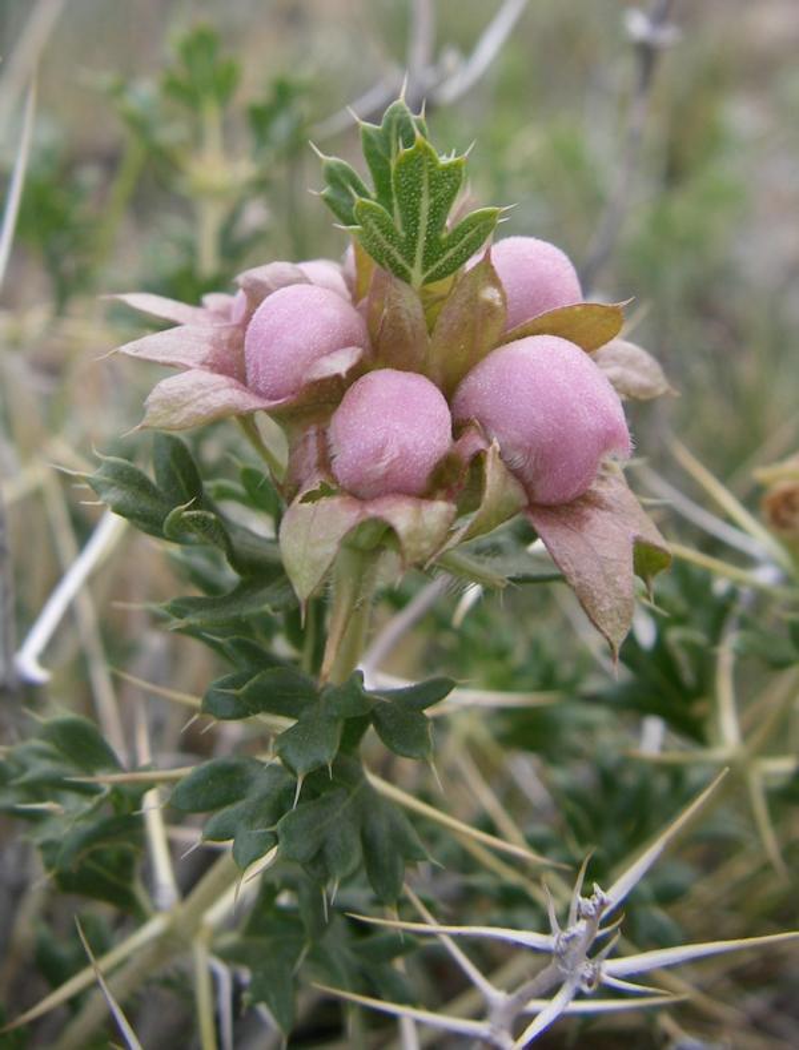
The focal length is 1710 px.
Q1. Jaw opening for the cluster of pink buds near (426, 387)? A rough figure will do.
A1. 46 mm

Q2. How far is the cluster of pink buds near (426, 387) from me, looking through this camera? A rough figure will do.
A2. 129 mm

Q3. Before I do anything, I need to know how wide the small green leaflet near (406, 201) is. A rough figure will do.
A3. 13 mm

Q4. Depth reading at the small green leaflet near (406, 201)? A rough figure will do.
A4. 131 mm

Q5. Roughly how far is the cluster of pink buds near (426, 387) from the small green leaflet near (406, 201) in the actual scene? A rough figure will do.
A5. 15 mm

